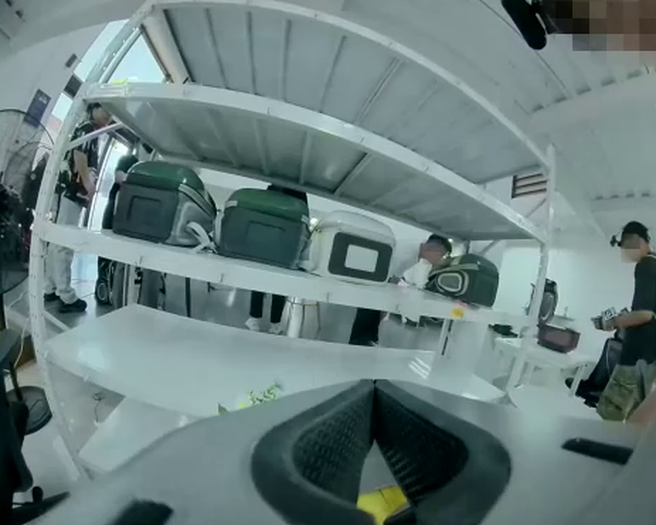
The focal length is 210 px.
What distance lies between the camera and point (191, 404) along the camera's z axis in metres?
0.478

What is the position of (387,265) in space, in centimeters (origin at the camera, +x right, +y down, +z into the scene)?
(22.1, 0.9, 77.7)

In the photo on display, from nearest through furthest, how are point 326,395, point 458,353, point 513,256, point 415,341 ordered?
point 326,395 → point 458,353 → point 415,341 → point 513,256

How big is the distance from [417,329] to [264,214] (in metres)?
3.406

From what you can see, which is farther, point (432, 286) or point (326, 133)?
point (432, 286)

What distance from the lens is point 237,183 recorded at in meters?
3.365

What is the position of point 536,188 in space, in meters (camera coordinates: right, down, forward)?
(3.660, -1.441, 2.648)

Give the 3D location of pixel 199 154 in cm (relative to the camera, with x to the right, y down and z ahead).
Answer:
(-60.8, -49.3, 90.2)

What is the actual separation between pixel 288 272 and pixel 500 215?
808 mm

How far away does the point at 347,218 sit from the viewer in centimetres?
72.9

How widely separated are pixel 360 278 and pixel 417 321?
318.2 cm

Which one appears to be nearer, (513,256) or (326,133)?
(326,133)

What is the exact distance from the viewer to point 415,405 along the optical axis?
0.072m

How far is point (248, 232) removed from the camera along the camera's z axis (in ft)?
2.287

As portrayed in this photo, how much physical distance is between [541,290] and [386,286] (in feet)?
2.684

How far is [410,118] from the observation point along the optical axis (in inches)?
35.60

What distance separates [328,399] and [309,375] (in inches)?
30.78

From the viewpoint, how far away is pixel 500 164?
93.0 cm

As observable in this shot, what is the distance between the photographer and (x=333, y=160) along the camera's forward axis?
0.747m

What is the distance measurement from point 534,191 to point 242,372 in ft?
15.651

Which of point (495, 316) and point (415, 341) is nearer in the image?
point (495, 316)

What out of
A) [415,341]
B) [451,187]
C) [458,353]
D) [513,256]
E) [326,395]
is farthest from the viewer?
[513,256]

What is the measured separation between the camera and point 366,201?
1.111 meters
